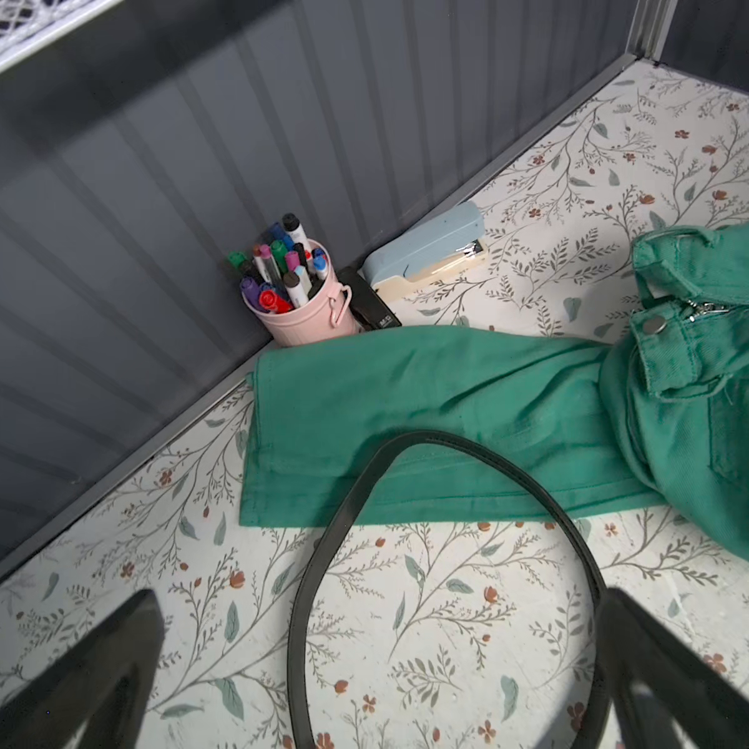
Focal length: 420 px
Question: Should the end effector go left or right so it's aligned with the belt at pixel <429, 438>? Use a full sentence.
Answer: For alignment with the belt at pixel <429, 438>, the direction of travel is right.

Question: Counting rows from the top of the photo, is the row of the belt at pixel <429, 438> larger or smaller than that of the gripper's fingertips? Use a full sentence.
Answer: The row number is smaller for the belt at pixel <429, 438>.

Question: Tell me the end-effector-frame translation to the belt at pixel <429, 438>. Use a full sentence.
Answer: The fingertips will meet the belt at pixel <429, 438> after a gripper-frame move of 5.3 cm to the right, 14.8 cm down and 27.5 cm forward.

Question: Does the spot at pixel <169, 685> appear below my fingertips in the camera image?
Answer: Yes.

